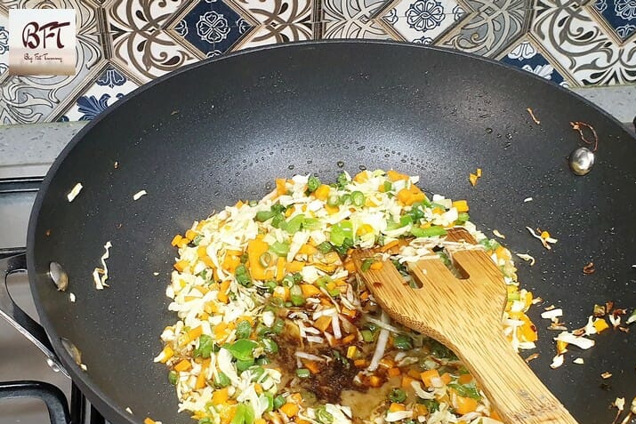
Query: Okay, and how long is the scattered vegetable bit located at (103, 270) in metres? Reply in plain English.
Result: The maximum extent of the scattered vegetable bit located at (103, 270) is roughly 0.023 m.
